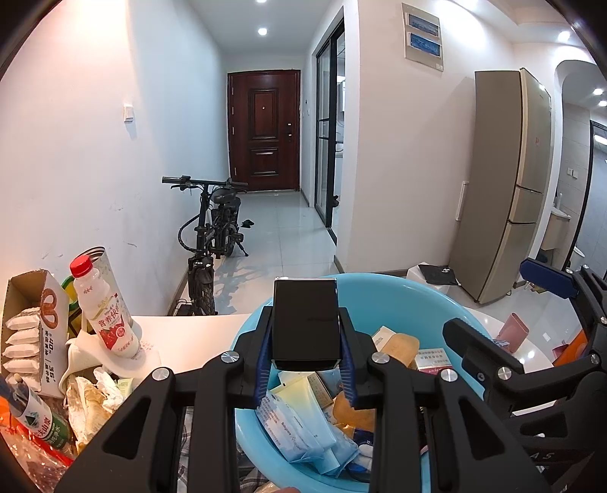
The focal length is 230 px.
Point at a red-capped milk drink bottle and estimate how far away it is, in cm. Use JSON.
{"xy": [104, 307], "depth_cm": 25.0}
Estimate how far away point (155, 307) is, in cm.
116.0
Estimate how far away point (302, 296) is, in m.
0.105
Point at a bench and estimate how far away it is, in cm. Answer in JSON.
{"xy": [190, 334], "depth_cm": 37.1}
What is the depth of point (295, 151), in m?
3.609
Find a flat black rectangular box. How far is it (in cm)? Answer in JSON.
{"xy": [305, 322], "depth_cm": 9.8}
